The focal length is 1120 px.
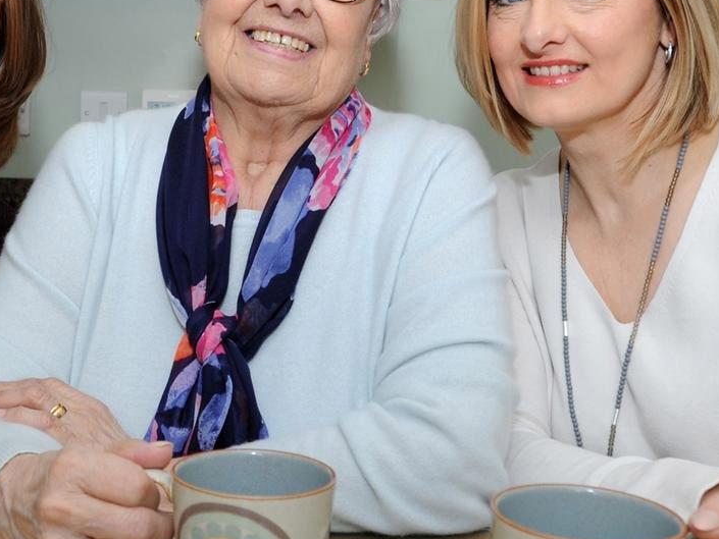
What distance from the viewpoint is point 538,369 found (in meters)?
1.14

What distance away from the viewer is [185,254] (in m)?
1.10

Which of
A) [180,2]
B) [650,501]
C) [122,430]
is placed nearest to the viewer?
[650,501]

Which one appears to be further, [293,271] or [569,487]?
[293,271]

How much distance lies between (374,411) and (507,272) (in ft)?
0.78

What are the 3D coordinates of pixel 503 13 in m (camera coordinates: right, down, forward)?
(0.14, -0.26, 1.16)

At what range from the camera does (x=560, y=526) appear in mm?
640

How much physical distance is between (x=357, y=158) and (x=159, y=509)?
1.82ft

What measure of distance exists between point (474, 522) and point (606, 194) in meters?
0.44

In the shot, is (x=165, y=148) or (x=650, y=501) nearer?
(x=650, y=501)

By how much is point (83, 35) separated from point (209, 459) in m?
1.72

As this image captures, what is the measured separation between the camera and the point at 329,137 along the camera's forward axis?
117cm

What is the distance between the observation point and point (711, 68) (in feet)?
3.71

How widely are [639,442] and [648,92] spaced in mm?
354

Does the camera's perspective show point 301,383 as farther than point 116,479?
Yes

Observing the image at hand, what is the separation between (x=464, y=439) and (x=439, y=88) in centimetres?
145

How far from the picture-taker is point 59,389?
0.91 meters

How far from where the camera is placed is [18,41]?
1215 mm

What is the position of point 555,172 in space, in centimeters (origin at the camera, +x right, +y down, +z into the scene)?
(21, -11, 127)

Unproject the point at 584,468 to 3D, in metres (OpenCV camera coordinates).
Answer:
(0.18, 0.16, 0.93)

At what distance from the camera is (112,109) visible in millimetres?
2240

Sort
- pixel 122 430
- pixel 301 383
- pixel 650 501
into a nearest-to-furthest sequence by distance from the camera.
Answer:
pixel 650 501 → pixel 122 430 → pixel 301 383

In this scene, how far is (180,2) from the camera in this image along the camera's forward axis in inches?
87.6
